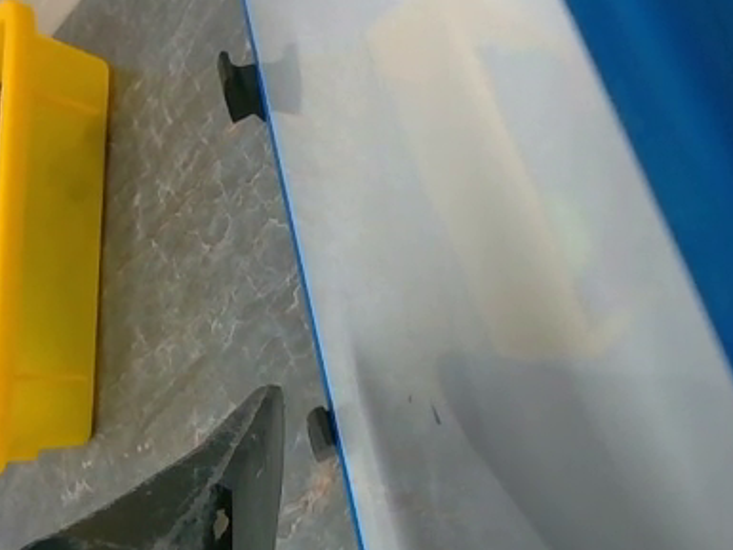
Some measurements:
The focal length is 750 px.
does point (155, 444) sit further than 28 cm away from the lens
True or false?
true
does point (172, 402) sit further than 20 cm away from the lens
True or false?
true
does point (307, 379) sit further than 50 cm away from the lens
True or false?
false
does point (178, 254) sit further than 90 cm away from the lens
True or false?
false
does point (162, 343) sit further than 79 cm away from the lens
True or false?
false
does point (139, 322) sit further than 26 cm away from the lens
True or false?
true
